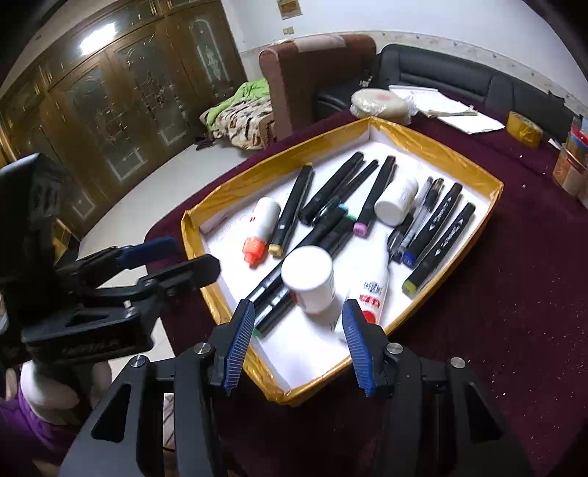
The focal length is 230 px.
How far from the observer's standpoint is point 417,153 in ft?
0.869

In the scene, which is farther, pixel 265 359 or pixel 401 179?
pixel 401 179

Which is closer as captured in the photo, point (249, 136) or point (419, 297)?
point (419, 297)

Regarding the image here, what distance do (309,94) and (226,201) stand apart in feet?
4.194

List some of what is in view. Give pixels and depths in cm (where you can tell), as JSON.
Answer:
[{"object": "gold tape roll", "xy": [525, 128]}, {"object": "wrapped round disc", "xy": [380, 102], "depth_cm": 32.4}, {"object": "white-capped jar", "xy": [308, 282], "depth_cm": 13.8}, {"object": "red-labelled glue bottle", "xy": [371, 289], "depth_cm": 15.2}, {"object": "brown armchair", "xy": [312, 66], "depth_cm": 102.3}, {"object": "small white bottle", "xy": [397, 202], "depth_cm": 19.5}]

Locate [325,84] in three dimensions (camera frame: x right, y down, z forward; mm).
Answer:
(191, -1047, 1156)

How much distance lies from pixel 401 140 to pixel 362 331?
0.296 meters

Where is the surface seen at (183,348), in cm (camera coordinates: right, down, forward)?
(-10.5, 9.5, 17.8)

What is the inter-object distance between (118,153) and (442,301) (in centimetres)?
301.1

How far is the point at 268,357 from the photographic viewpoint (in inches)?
6.46

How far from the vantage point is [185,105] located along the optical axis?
2.144 metres

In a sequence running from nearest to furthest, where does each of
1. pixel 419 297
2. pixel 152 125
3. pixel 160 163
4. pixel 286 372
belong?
pixel 419 297 < pixel 286 372 < pixel 152 125 < pixel 160 163

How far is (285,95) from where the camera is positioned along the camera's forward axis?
1.093 metres

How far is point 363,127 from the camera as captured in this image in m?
0.304

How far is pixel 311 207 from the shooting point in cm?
23.7

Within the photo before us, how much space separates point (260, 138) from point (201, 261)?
1.679 meters

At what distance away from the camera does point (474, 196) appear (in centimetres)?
21.0

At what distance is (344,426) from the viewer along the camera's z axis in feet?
0.402
